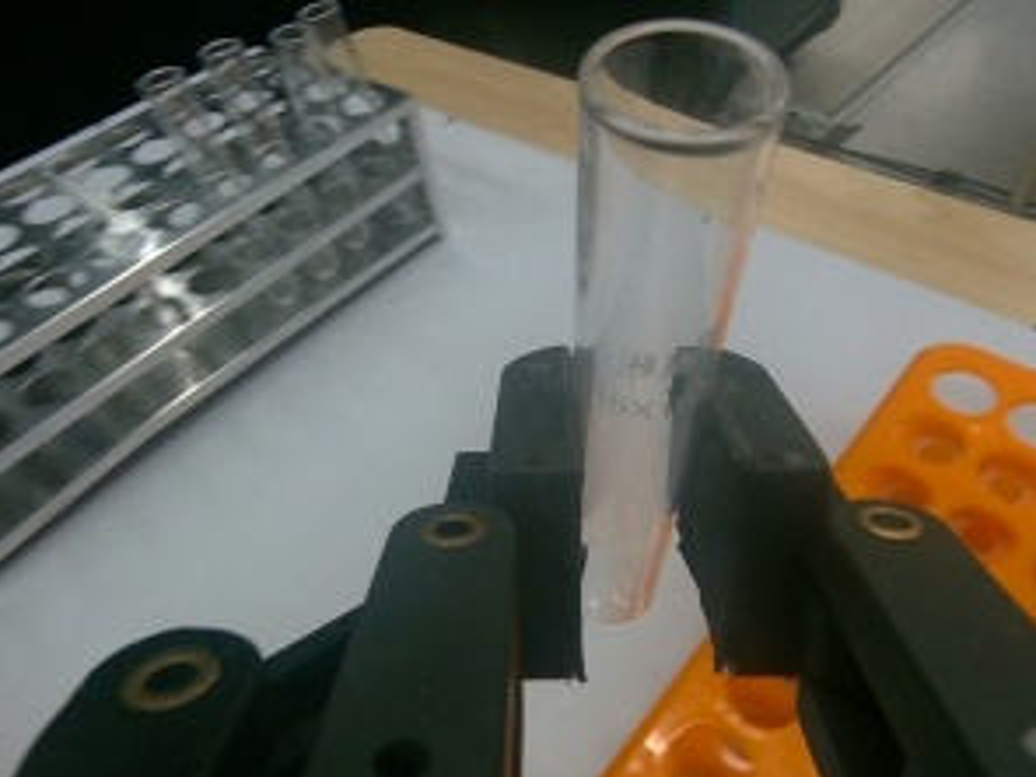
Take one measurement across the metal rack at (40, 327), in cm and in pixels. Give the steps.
Physical size ≈ 11.7 cm
Edge pixels: (17, 171), (192, 403)
Apparent size = √((192 - 17)² + (403 - 171)²) = 291 px
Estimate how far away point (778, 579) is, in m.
0.080
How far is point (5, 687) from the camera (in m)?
0.241
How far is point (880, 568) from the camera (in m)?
0.067
